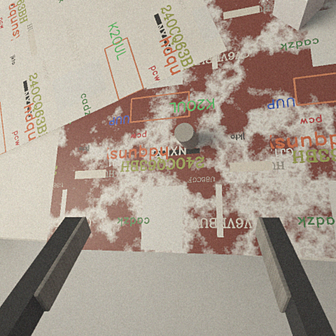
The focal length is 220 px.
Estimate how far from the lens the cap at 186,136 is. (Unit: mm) Estimated at 178 mm.
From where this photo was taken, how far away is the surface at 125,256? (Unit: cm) About 111.3 cm.
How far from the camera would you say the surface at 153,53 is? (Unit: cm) Close to 23.2 cm.
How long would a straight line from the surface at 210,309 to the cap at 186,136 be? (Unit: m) That's roughly 1.011 m.
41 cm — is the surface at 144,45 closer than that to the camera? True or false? true
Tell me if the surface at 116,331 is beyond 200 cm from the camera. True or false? false
